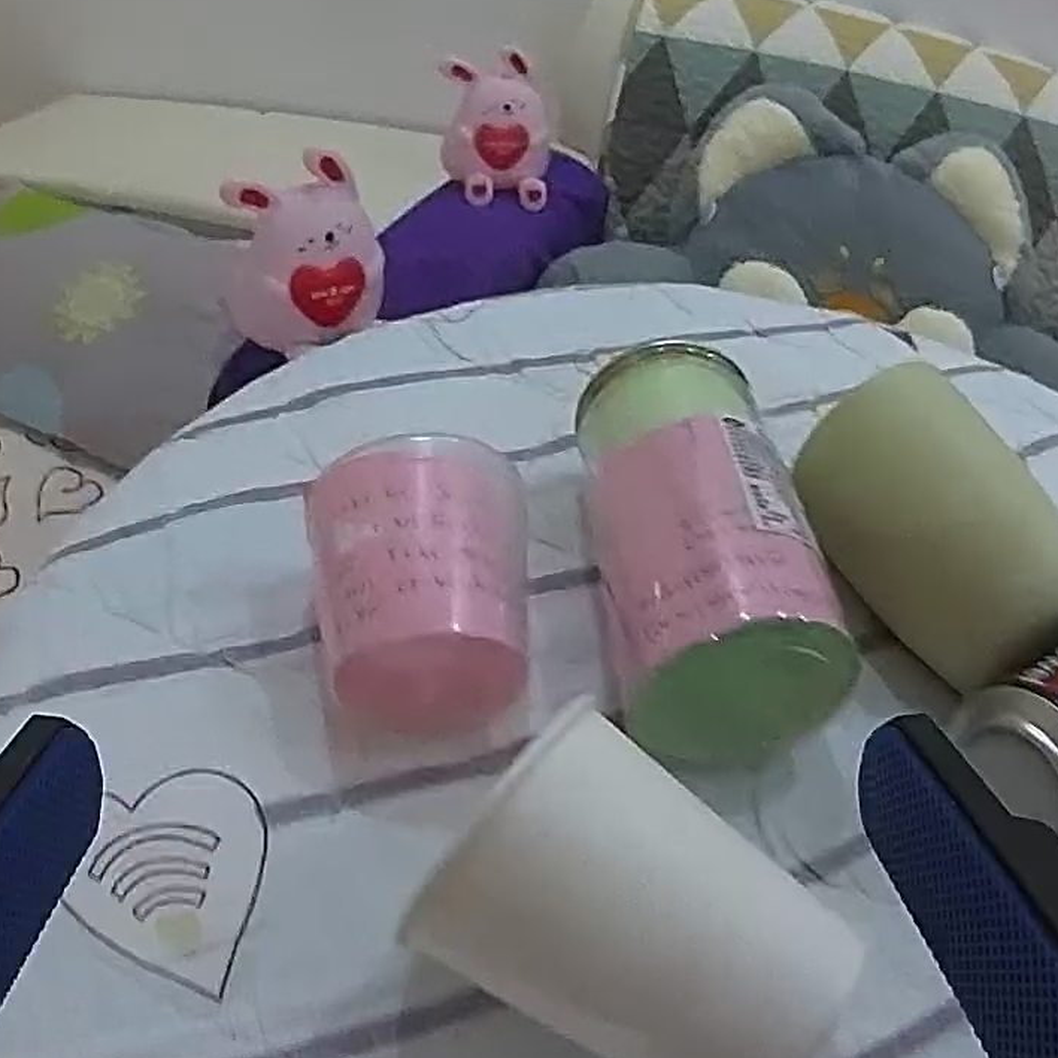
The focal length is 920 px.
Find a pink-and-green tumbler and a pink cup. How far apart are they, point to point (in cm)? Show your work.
Pink-and-green tumbler: at (711, 579), depth ~ 23.3 cm
Pink cup: at (415, 602), depth ~ 23.3 cm
Offset in the image plane ~ 7.7 cm
Depth offset = 23.3 - 23.3 = 0.0 cm
Total distance = sqrt(offset in the image plane**2 + depth offset**2) = sqrt(7.7**2 + 0.0**2) = 7.7 cm
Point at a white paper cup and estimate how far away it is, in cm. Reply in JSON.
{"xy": [627, 928], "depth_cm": 15.9}
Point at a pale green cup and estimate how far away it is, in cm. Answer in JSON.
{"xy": [945, 524], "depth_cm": 26.3}
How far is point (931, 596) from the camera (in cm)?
26.4
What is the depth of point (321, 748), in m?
0.249
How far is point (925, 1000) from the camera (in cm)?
19.0
